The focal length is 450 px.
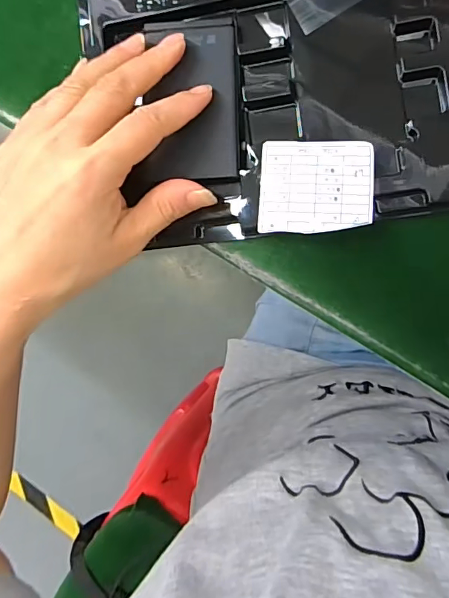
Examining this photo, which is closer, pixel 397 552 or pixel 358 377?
pixel 397 552

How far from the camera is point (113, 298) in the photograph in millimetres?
1126

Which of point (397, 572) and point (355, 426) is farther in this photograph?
point (355, 426)

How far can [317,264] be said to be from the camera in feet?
0.814

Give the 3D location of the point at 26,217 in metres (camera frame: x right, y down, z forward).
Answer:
(-0.089, -0.040, 0.221)

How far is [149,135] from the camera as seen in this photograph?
0.729ft

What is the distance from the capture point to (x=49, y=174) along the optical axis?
0.218 metres

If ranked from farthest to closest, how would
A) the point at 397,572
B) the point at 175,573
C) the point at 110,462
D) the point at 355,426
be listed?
the point at 110,462
the point at 355,426
the point at 175,573
the point at 397,572

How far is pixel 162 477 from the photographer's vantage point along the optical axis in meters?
0.726

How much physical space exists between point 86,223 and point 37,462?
1060 millimetres

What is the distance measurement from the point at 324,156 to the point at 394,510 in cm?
18.0

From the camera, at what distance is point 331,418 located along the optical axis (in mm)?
354

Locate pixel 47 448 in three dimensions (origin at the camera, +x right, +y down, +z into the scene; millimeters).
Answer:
(-376, 309, 1155)

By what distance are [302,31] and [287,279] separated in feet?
0.458

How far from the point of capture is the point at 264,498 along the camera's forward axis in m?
0.268

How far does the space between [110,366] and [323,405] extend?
33.03 inches

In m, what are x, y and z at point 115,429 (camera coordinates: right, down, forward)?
(-0.228, 0.270, 1.127)

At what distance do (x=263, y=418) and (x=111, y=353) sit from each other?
0.784 metres

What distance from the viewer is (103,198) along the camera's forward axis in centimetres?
22.0

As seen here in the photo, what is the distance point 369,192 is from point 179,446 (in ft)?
1.994

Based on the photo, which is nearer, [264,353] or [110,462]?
[264,353]

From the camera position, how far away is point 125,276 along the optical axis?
1.111m

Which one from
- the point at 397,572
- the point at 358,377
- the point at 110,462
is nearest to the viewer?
the point at 397,572
